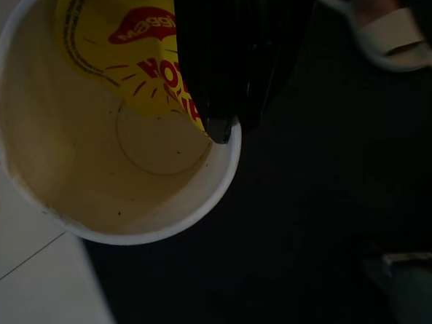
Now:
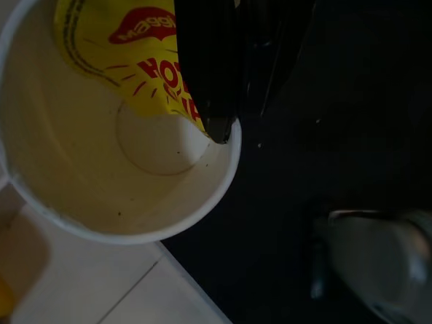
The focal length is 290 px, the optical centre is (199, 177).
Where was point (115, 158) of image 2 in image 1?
moved
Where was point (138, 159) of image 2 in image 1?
moved
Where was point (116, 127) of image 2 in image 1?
moved
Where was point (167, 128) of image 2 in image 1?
moved
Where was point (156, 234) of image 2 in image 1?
on the gripper
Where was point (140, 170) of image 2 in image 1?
moved
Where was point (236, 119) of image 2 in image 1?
on the gripper
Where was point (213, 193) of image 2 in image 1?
on the gripper
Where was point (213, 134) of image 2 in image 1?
on the gripper
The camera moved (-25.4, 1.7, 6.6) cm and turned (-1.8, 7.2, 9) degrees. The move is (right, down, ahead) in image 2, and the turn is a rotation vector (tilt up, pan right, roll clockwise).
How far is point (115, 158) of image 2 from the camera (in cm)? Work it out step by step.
Match in image 1: it moved, so can't triangulate
Depth: about 16.3 cm
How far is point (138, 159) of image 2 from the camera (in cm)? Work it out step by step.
Match in image 1: it moved, so can't triangulate
Depth: about 16.6 cm
